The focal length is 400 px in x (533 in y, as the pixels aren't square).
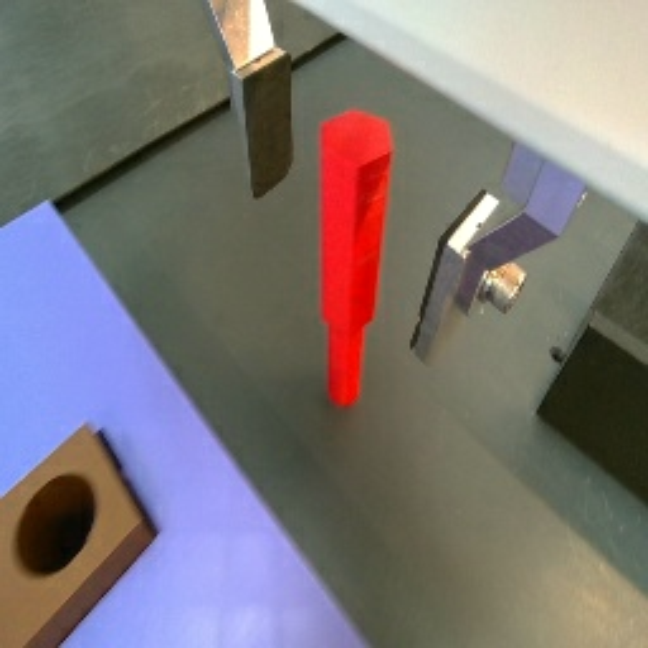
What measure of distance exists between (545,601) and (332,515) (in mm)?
81

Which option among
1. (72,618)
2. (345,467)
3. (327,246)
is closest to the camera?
(72,618)

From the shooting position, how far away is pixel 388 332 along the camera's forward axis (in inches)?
8.05

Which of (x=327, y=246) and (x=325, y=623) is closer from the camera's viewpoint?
(x=325, y=623)

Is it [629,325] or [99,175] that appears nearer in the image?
[629,325]

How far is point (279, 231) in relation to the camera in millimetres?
243

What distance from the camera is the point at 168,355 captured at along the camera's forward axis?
19.9 cm

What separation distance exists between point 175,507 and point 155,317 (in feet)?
0.40

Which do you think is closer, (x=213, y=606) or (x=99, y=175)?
(x=213, y=606)

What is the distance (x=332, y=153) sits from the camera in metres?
0.11

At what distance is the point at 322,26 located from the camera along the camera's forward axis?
36.0 cm

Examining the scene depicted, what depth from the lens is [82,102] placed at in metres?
0.26

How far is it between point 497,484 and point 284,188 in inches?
7.21

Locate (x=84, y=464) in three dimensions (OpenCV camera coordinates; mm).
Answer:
(-61, 27, 103)

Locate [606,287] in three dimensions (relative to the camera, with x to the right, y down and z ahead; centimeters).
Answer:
(14.6, -1.5, 19.7)

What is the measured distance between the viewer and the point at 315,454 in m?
0.17

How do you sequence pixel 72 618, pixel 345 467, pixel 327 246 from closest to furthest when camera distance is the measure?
1. pixel 72 618
2. pixel 327 246
3. pixel 345 467

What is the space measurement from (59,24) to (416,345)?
273 mm

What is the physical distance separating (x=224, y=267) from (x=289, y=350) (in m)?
0.06

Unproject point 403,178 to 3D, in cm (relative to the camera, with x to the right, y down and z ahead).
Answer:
(5.9, -7.6, 26.8)

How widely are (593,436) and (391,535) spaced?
0.09 metres

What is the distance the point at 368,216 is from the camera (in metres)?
0.12

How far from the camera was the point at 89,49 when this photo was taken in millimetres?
258
